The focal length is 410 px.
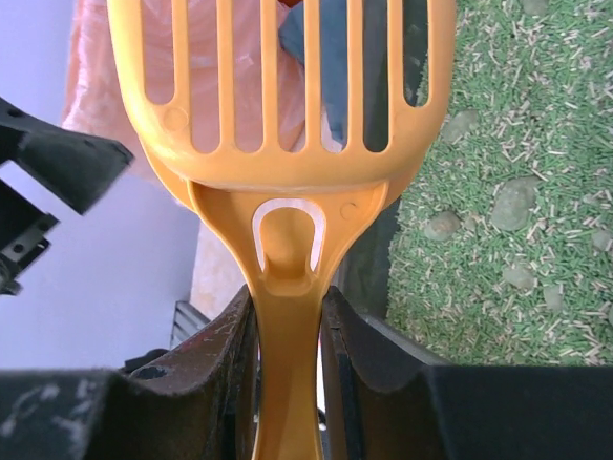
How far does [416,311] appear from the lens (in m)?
0.32

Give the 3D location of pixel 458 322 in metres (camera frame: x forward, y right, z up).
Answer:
(0.289, 0.107, -0.066)

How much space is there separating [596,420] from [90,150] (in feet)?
0.79

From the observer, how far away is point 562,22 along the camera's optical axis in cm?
23.5

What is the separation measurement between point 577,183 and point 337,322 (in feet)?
0.60

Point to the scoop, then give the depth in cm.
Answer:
(286, 75), 43.9 cm

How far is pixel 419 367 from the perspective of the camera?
0.244ft

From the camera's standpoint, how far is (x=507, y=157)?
0.831 feet

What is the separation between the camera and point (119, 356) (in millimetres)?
779

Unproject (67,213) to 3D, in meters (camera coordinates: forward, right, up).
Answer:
(0.704, -0.412, 0.028)

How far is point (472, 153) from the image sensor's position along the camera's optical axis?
0.893ft

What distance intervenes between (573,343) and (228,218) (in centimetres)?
20.4

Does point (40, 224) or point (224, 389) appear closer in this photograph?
point (224, 389)

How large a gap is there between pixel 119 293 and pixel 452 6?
784 mm

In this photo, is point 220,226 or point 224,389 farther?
point 220,226

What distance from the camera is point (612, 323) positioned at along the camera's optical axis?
0.20 m

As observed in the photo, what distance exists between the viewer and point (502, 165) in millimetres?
255

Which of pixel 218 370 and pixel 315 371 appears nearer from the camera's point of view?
pixel 218 370
